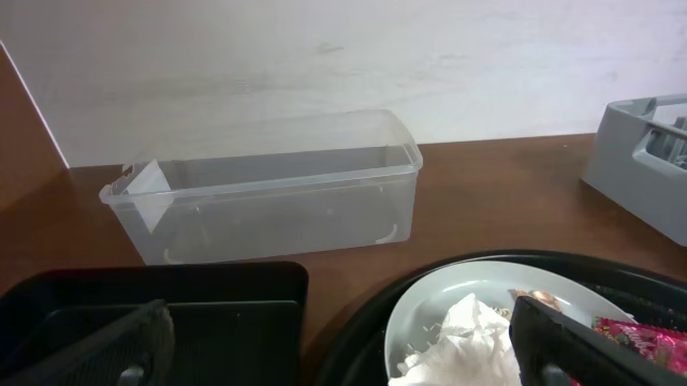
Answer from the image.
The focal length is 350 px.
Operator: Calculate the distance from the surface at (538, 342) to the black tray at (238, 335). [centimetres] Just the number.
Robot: 26.2
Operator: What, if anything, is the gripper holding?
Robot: Nothing
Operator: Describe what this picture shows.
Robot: A brown table against a pale wall holds a clear plastic container, a grey plastic container, an empty black bin, and a black tray with a white plate carrying a crumpled napkin and a shiny pink-red wrapper, with dark gripper fingers in the foreground.
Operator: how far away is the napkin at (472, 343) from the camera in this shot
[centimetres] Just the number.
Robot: 20.8
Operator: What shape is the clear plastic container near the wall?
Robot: Rectangular, like an open box
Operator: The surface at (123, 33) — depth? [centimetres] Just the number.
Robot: 52.3
